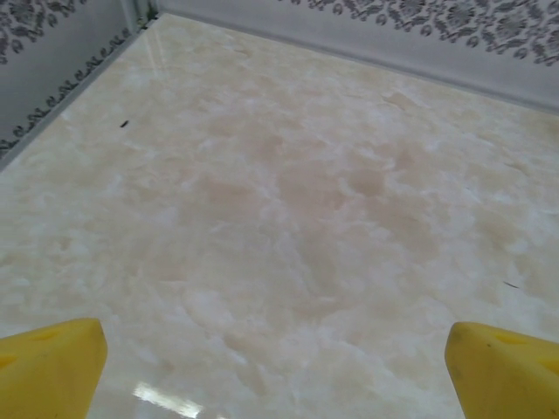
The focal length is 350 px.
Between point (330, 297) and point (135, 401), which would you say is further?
point (330, 297)

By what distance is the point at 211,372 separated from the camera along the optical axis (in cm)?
25.9

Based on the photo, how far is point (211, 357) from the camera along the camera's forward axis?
0.867 ft

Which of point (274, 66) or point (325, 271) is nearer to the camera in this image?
point (325, 271)

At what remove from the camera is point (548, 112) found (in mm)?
437

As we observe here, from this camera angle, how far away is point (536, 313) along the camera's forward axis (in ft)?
0.96

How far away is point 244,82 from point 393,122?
0.19m

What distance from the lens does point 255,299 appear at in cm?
28.9

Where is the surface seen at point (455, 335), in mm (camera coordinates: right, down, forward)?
(48, 32, 90)

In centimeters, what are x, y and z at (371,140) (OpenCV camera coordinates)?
(11.1, -8.1, 39.1)

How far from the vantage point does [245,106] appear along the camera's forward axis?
41.2 centimetres

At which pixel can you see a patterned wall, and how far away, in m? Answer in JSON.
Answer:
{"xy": [453, 26], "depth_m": 0.429}

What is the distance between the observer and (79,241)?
0.31 meters

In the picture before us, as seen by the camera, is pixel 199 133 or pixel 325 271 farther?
pixel 199 133

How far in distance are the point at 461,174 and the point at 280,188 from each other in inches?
7.82

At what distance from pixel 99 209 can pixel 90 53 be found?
29.2cm

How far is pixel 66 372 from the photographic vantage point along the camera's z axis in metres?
0.08

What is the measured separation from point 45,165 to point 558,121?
0.60 m
